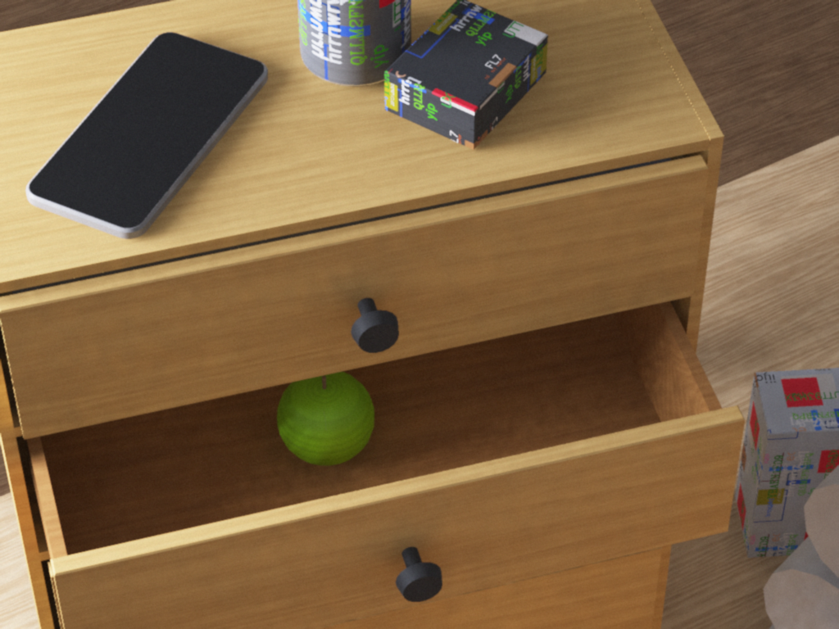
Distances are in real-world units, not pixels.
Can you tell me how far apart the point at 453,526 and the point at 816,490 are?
328 mm

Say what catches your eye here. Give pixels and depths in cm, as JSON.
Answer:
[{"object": "phone", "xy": [147, 135], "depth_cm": 135.0}]

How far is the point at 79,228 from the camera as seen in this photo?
1.311m

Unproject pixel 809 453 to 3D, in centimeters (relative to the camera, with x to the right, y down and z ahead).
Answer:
(30.0, 10.7, 182.1)

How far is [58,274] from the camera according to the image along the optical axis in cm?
129.2

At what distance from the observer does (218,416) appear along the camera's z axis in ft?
5.023

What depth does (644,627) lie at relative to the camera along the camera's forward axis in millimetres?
1695

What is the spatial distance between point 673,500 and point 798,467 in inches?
16.85

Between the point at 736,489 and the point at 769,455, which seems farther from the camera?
the point at 736,489

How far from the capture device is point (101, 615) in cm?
135.2

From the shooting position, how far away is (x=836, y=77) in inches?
140.72

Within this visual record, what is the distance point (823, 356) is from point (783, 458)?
0.859 ft

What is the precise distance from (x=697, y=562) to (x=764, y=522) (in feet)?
0.226

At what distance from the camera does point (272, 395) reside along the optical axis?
154.3cm

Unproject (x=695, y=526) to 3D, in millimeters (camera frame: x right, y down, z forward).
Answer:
(170, 130, 1455)

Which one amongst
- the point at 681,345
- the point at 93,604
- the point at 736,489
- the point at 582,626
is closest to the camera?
the point at 93,604

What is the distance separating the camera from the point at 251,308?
1.336m

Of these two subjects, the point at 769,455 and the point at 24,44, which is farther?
the point at 769,455
